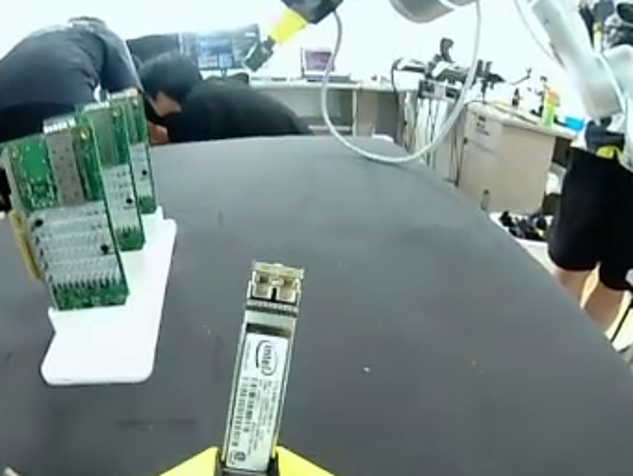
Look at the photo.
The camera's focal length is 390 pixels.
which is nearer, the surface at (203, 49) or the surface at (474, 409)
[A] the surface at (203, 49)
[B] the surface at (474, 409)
B

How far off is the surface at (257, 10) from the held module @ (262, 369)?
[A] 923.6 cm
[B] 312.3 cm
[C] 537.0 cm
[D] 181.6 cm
B

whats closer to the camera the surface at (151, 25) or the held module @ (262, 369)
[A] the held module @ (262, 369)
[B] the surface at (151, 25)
A

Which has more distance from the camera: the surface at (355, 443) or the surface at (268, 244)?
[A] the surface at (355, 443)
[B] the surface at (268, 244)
B

